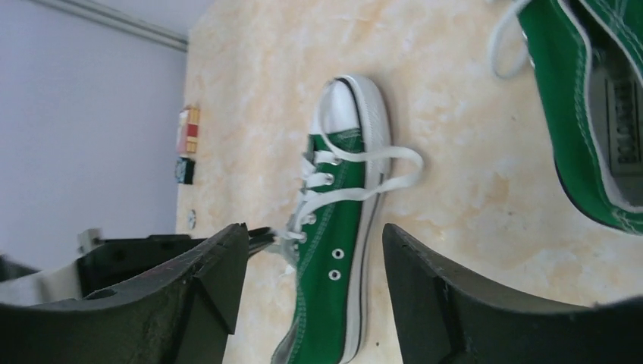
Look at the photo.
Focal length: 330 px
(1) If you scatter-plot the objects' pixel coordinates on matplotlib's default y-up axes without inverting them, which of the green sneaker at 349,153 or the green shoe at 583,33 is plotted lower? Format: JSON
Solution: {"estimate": "the green shoe"}
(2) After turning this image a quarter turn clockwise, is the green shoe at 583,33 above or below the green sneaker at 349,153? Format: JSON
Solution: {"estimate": "below"}
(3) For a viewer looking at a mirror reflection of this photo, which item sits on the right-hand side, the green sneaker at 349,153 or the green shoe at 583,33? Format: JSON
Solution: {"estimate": "the green sneaker"}
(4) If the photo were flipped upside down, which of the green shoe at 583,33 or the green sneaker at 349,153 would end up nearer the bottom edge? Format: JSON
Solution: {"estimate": "the green shoe"}
